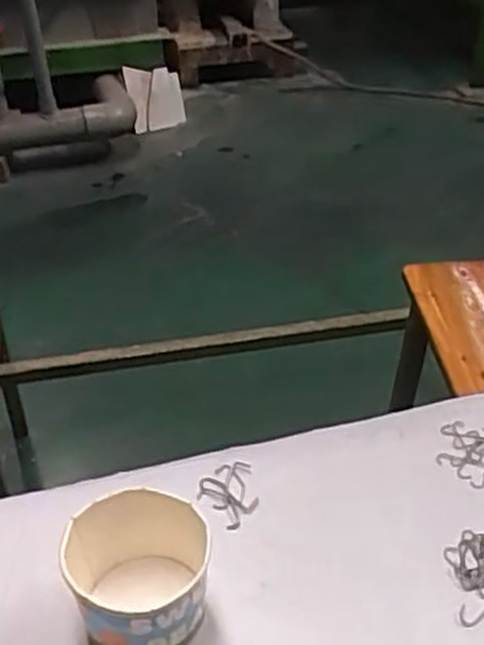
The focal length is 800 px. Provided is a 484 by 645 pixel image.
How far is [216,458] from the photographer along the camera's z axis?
2.146 feet

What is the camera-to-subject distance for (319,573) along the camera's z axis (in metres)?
0.57

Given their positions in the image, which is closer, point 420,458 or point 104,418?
point 420,458

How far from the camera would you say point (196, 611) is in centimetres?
50.7

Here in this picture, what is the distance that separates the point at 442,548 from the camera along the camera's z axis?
0.58m

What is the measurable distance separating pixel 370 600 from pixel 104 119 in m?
2.40

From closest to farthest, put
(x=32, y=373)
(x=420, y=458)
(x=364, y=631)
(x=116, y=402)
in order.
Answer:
(x=364, y=631), (x=420, y=458), (x=32, y=373), (x=116, y=402)

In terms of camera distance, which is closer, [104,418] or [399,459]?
[399,459]

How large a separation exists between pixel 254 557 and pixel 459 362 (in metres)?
0.54

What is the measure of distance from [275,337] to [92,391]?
0.42m

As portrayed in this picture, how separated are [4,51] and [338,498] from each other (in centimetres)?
247.5

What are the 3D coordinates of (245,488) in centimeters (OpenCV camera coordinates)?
(0.3, 13.1, 62.5)

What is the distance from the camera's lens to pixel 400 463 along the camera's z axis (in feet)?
2.12

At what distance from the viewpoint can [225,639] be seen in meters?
0.53

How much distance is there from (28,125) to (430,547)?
7.960ft

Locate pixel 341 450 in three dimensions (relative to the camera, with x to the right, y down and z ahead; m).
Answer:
(0.084, 0.108, 0.667)

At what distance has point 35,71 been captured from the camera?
2632 millimetres

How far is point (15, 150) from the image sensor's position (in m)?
2.79

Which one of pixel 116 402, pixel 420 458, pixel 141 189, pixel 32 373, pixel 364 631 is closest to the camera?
pixel 364 631

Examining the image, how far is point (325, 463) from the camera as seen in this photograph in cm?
65.8

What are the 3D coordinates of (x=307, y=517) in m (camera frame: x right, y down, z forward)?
(0.051, 0.150, 0.610)

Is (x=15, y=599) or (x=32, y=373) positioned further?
(x=32, y=373)

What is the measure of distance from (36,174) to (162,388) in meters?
1.51
